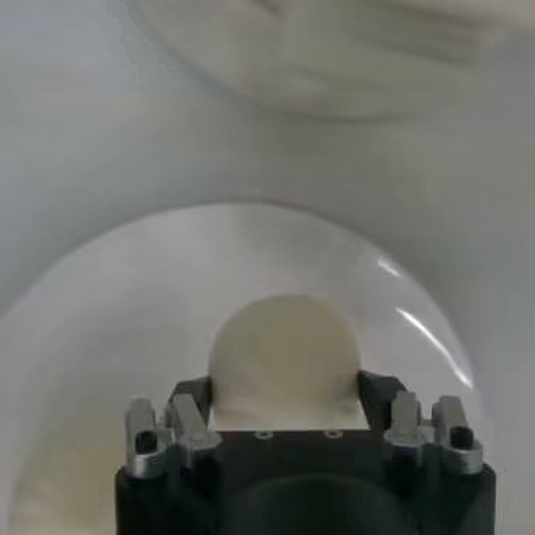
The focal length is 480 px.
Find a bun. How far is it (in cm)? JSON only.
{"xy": [284, 349], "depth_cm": 22.5}
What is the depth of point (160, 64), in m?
0.28
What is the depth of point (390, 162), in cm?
30.7
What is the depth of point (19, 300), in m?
0.24
